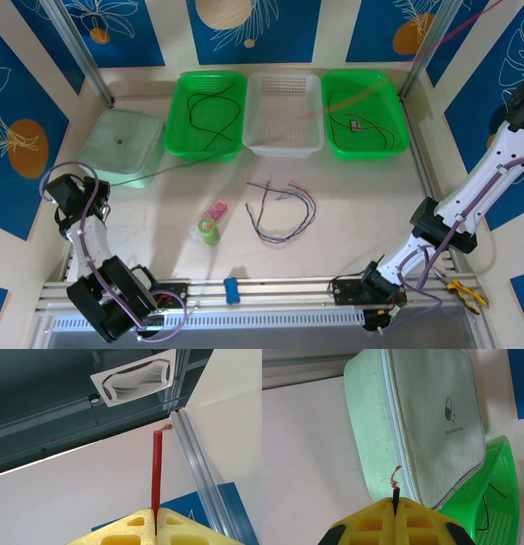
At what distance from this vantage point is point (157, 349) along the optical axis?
258.7 cm

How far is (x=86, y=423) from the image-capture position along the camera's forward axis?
3.98m

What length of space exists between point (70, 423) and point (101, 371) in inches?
62.75

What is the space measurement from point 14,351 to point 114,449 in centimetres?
284.7

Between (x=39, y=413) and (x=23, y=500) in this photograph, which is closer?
(x=23, y=500)

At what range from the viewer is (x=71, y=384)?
341.2 centimetres

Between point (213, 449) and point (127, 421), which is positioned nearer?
point (213, 449)

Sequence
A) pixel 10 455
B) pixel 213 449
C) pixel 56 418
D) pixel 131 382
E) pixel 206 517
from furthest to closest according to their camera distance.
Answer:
pixel 10 455 → pixel 56 418 → pixel 131 382 → pixel 206 517 → pixel 213 449

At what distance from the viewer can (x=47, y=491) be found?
1.938 ft

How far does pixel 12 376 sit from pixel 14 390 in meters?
0.21

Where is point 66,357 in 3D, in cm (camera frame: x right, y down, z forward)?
(-84.0, -116.8, 321.0)

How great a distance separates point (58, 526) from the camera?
1.881 feet

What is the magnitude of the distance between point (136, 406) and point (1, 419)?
76.92 inches

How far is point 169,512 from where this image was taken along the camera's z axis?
0.285ft

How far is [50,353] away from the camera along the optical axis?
3064mm

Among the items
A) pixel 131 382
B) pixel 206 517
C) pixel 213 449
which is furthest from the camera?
pixel 131 382

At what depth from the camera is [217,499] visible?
517mm

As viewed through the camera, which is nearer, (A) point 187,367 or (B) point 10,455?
(A) point 187,367

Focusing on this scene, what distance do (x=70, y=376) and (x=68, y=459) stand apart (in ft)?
10.03

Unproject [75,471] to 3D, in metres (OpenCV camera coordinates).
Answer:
(-0.129, 0.056, 0.593)

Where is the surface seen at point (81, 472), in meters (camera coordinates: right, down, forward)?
(-0.114, 0.058, 0.591)

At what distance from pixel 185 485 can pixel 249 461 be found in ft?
0.79

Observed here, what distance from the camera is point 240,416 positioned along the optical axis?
0.32 metres
